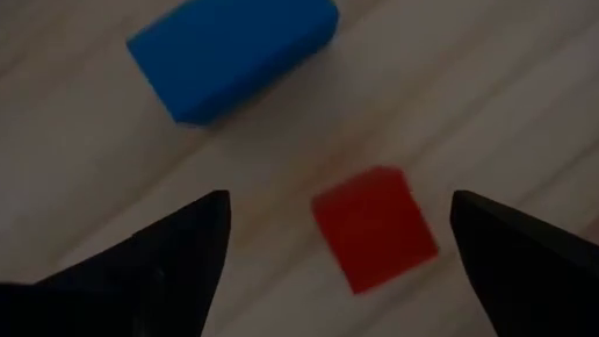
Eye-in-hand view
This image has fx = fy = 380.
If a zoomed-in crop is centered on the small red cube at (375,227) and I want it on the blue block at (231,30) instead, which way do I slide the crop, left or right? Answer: left
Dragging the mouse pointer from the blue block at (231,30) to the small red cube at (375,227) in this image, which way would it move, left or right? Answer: right
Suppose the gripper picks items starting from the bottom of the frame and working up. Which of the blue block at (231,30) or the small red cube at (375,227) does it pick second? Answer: the blue block
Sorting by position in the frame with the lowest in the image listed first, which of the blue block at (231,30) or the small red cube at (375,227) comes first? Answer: the small red cube
